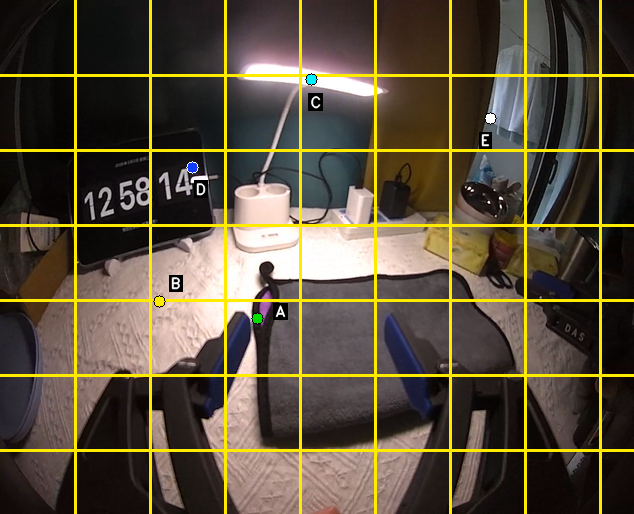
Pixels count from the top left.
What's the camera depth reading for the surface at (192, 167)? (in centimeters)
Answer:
33.3 centimetres
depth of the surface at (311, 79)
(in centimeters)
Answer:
19.2 centimetres
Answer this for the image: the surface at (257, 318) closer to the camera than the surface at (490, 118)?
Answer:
Yes
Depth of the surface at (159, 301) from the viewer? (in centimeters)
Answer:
25.1 centimetres
